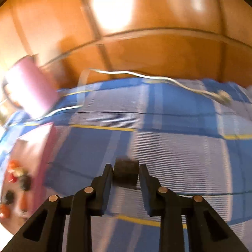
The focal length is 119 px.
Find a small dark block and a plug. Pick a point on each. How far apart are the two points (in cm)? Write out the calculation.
Small dark block: pixel (125, 172), depth ≈ 11.1 cm
Plug: pixel (222, 96), depth ≈ 20.4 cm
Difference in the image plane ≈ 26.6 cm
Depth difference = 20.4 - 11.1 = 9.3 cm
Straight-line distance = sqrt(difference in the image plane^2 + depth difference^2) = sqrt(26.6^2 + 9.3^2) = 28.2 cm
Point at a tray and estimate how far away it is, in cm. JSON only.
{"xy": [40, 155], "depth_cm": 20.3}
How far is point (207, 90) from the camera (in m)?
0.251
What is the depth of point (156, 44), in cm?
26.3
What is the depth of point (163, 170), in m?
0.169
